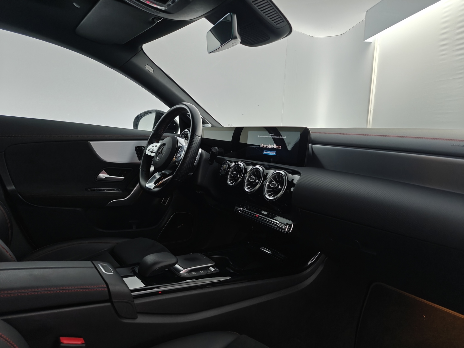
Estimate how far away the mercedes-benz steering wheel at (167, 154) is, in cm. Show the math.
Opposite edges: (188, 102), (154, 194)
Physical size ≈ 35.4 cm
Size in the image = √((188 - 154)² + (194 - 102)²) = 98 px
Focal length ≈ 310 px
Depth = focal length × physical size / size in the image = 310 × 35.4 / 98 = 112.0 cm
